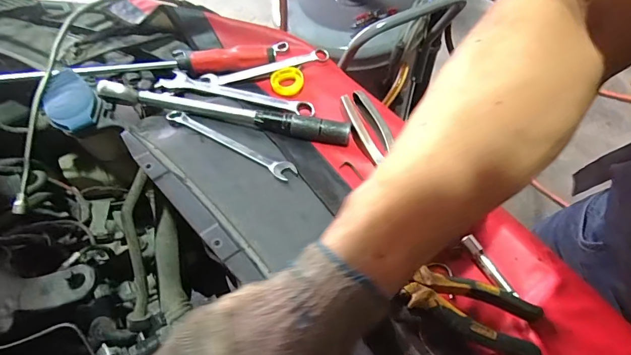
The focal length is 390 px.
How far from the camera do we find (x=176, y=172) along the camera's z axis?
40.7 cm

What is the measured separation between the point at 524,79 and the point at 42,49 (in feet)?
1.953

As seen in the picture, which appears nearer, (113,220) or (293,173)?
(293,173)

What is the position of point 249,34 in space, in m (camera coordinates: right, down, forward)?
(-0.095, -0.206, 0.562)

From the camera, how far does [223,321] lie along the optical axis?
0.198 meters

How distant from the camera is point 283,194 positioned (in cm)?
39.9

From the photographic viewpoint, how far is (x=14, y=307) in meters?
0.461

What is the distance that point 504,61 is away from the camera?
22.6cm

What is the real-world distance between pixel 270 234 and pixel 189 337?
169 mm

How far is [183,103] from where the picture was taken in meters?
0.458

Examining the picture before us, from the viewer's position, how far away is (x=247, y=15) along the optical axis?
2158mm

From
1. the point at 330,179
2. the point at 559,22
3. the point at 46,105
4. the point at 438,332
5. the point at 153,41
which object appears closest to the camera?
the point at 559,22

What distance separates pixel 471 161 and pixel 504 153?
0.074ft

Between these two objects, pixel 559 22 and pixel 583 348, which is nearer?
pixel 559 22

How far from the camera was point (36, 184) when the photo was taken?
616 millimetres

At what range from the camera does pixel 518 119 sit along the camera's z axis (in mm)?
228

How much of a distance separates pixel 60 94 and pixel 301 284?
44.1cm

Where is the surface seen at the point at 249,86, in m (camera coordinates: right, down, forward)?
(-0.086, -0.119, 0.510)

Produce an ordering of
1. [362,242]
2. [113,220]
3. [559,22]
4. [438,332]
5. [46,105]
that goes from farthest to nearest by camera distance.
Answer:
1. [113,220]
2. [46,105]
3. [438,332]
4. [559,22]
5. [362,242]

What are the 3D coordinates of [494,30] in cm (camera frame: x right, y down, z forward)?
(10.9, -9.0, 24.0)

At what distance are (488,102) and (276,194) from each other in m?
0.232

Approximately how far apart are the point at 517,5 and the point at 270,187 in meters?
0.262
